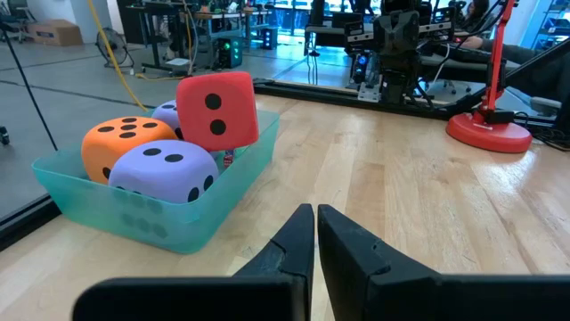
estimated depth of the purple die @ [165, 171]: 10 inches.
camera-to-red die @ [216, 109] distance: 12 inches.
the point at [75, 44] camera distance: 210 inches.
